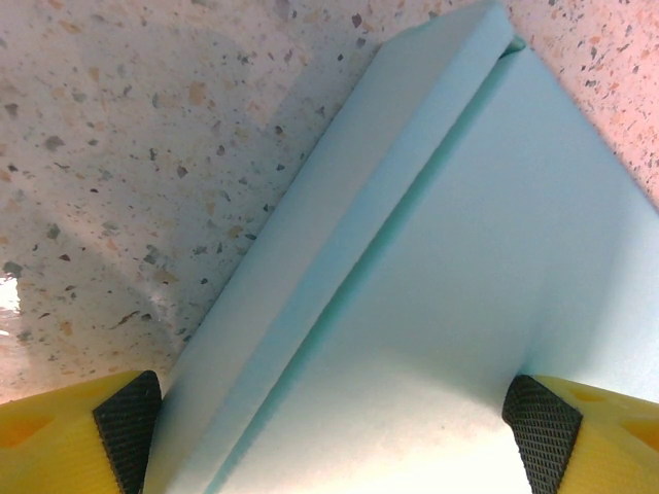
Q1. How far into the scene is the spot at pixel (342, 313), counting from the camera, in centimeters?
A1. Roughly 7.1 centimeters.

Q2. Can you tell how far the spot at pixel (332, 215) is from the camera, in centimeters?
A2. Roughly 6.8 centimeters.

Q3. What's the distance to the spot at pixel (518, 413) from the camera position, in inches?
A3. Roughly 3.5 inches.

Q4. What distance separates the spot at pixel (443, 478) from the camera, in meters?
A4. Roughly 0.096 meters.

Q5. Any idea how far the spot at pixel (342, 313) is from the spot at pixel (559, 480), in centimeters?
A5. Roughly 5.2 centimeters.

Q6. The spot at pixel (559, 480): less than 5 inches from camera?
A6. Yes.

